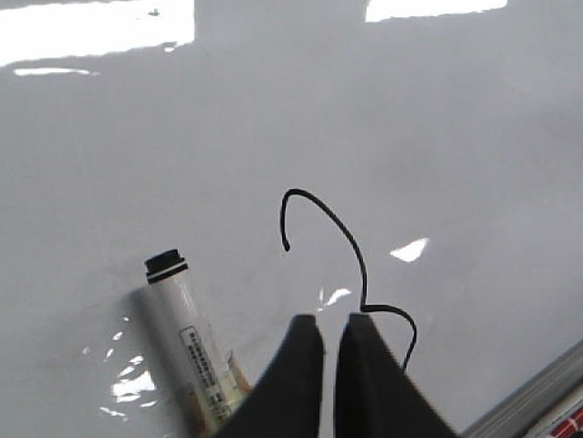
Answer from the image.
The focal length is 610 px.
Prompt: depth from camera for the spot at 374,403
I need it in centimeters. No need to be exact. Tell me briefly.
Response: The distance from the camera to the spot at 374,403 is 8 cm.

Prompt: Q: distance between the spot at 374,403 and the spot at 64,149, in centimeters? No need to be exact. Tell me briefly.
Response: A string stretched from the spot at 374,403 to the spot at 64,149 would measure 19 cm.

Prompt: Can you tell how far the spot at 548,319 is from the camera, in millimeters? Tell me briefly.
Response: Looking through the camera, the spot at 548,319 is about 376 mm away.

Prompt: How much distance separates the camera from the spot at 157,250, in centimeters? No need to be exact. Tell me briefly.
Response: The distance from the camera to the spot at 157,250 is 25 cm.

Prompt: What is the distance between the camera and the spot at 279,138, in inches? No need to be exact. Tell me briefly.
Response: The spot at 279,138 lies at roughly 11 in from the camera.

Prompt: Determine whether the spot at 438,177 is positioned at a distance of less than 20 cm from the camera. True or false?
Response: false

